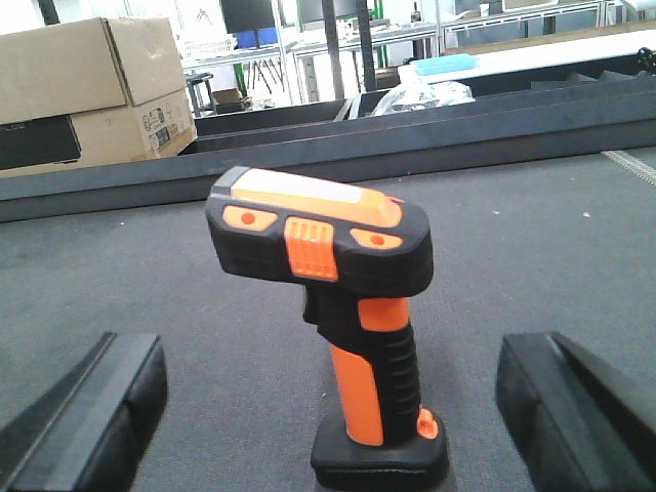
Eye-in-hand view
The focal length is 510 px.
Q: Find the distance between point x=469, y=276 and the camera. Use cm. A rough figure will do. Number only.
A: 49
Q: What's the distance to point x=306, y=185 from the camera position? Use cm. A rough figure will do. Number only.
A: 25
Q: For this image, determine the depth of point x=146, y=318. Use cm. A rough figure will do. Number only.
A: 52
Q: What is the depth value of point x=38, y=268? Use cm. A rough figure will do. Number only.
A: 69
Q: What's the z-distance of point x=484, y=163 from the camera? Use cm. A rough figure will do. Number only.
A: 77
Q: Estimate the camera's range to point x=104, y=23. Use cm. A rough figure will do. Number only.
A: 79
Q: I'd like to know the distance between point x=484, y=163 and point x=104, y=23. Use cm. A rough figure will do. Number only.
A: 62
